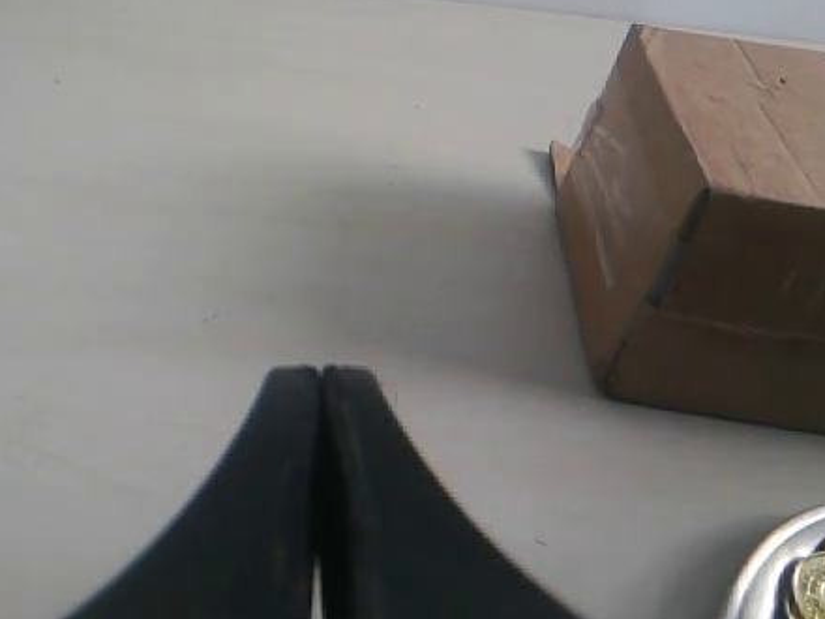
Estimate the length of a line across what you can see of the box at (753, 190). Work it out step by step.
True span: about 16.3 cm
Endpoints: (720, 416), (775, 45)
Span in pixels = sqrt((775 - 720)^2 + (416 - 45)^2) = 375 px
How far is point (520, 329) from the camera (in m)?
0.397
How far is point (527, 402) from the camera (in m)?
0.363
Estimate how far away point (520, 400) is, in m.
0.363
